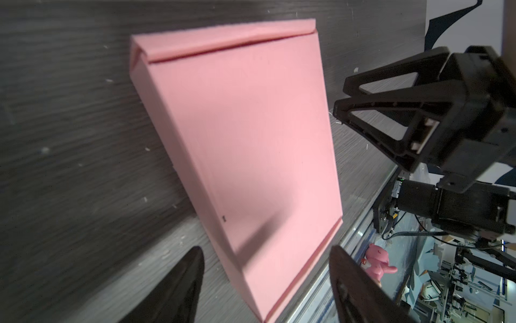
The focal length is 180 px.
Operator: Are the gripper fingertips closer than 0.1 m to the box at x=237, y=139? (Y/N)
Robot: Y
